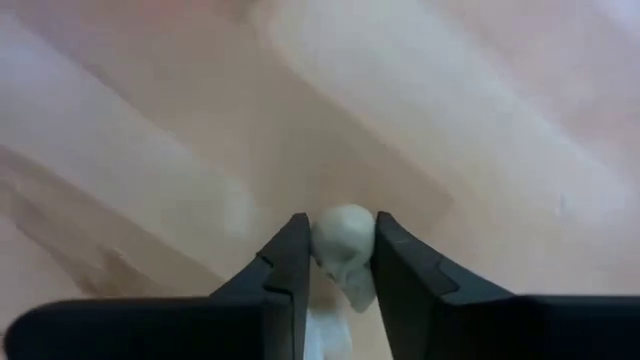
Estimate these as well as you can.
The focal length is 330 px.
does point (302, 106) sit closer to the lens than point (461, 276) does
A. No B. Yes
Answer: A
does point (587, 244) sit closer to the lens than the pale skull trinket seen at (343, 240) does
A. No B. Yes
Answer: A
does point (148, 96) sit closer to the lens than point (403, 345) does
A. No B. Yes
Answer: A
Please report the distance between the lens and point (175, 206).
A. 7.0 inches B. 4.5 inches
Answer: B
